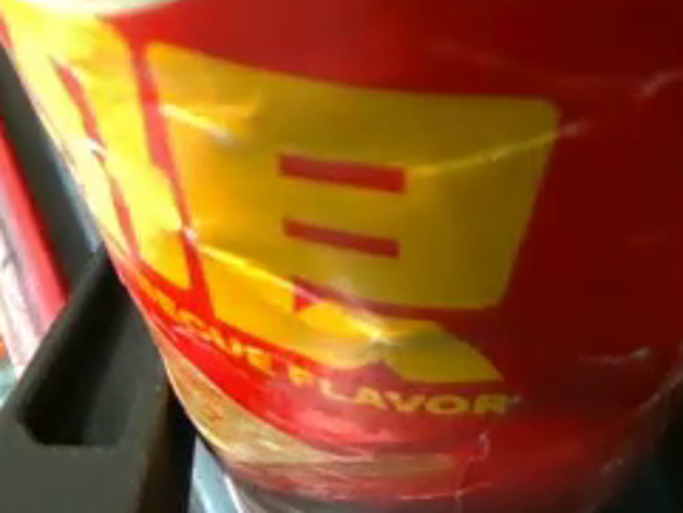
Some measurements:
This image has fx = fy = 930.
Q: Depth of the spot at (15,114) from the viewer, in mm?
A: 234 millimeters
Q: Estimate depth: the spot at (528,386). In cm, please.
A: 6.6 centimeters
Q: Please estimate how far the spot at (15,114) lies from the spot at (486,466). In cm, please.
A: 19.0 centimeters
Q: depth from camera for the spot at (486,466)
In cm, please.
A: 7.9 centimeters
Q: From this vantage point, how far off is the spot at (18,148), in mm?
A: 225 millimeters
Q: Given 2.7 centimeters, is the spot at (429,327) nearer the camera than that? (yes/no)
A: No
